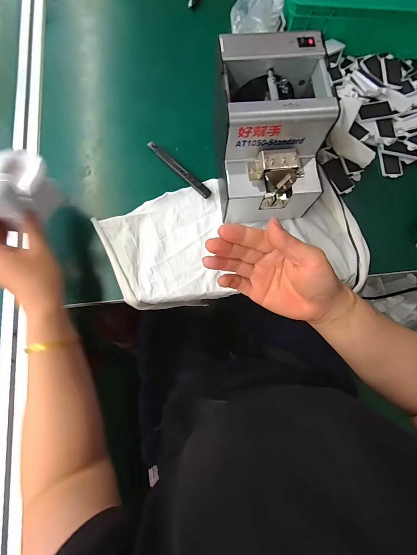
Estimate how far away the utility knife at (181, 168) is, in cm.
42.1
